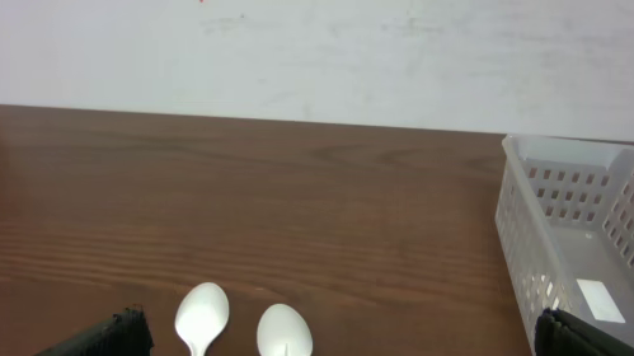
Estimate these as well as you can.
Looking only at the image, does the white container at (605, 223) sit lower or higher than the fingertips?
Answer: Higher
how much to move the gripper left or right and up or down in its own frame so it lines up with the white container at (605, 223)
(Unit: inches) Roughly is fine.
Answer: Right: 10 in and down: 5 in
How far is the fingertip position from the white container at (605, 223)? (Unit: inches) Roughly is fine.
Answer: ~15 in
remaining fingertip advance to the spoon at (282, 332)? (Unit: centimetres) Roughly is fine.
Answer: ~14 cm
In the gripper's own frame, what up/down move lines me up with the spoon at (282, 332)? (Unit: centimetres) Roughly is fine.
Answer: Down: 15 cm
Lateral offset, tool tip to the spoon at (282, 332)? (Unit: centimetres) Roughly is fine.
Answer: Left: 4 cm
